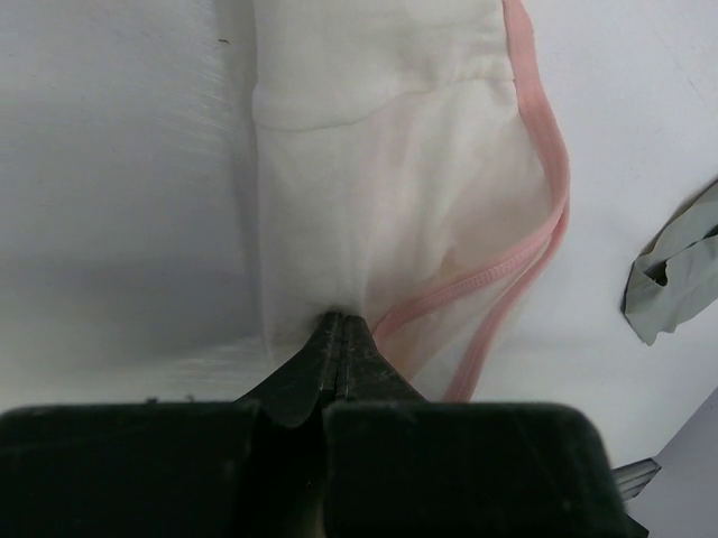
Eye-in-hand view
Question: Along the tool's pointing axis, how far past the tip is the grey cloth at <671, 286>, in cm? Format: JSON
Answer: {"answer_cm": 9.0}

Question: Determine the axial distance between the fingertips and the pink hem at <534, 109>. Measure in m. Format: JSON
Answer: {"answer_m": 0.057}

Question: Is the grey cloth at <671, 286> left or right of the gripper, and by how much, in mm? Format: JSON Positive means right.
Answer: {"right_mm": 207}

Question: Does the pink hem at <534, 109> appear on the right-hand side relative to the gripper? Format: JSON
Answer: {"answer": true}

